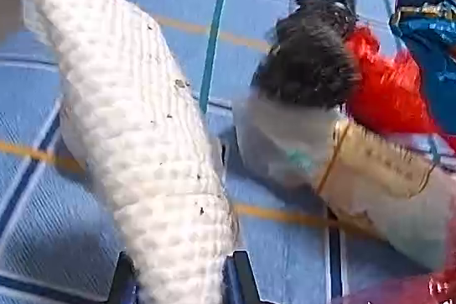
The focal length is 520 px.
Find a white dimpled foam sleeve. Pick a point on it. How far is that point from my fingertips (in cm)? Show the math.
Where the fingertips would meet: pixel (179, 276), depth ≈ 13.1 cm
White dimpled foam sleeve: pixel (135, 124), depth ≈ 11.5 cm
Ahead = object depth - fingertip depth = 11.5 - 13.1 = -1.6 cm
Right of the fingertips ≈ -1.0 cm
Down from the fingertips ≈ -3.8 cm
Straight-line distance = sqrt(ahead^2 + right^2 + down^2) = sqrt((-1.6)^2 + (-1.0)^2 + (-3.8)^2) = 4.2 cm
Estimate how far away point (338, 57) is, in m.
0.221
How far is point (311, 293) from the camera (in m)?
0.221
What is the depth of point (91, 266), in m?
0.214
